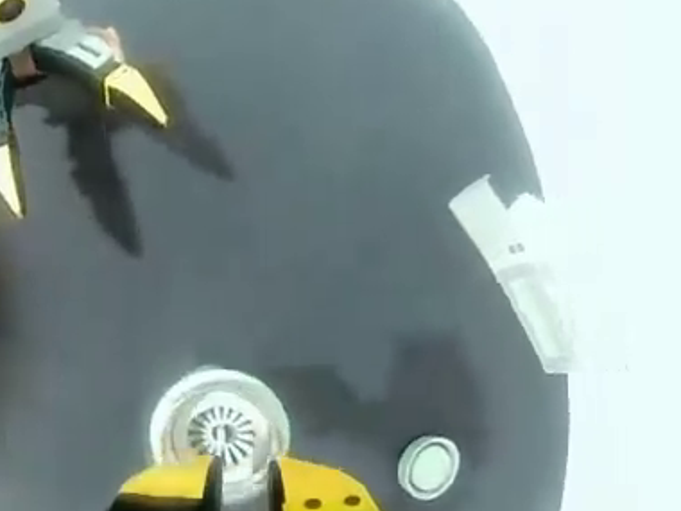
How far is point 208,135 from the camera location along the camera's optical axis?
32.7cm

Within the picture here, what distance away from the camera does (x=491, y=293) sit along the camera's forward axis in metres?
0.40

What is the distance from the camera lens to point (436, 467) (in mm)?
308

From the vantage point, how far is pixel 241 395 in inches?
5.51

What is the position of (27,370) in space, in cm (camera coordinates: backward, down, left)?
(-21.8, 9.2, 24.7)

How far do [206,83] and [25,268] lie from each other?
25.1cm

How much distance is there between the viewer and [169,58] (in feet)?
1.10

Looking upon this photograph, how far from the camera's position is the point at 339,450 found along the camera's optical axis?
297 mm

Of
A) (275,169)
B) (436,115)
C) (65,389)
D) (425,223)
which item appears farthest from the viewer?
(436,115)

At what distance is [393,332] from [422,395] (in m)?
0.07

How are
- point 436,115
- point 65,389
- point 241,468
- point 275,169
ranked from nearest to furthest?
1. point 241,468
2. point 65,389
3. point 275,169
4. point 436,115

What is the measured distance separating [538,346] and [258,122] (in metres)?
0.40

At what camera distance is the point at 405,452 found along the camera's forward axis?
12.38 inches

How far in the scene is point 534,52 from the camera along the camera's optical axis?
1.482 feet

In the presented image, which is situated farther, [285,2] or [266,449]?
[285,2]

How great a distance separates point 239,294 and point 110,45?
0.23 meters

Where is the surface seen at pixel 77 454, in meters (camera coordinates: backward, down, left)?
(-0.216, 0.161, 0.201)

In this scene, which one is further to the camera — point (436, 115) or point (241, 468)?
point (436, 115)

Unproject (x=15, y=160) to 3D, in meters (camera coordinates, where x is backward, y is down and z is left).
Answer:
(-0.160, -0.063, 0.189)

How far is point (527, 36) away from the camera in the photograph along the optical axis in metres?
0.46

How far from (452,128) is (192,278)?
1.160 ft

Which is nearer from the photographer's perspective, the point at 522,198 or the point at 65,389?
the point at 65,389

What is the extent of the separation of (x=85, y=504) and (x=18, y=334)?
0.516ft
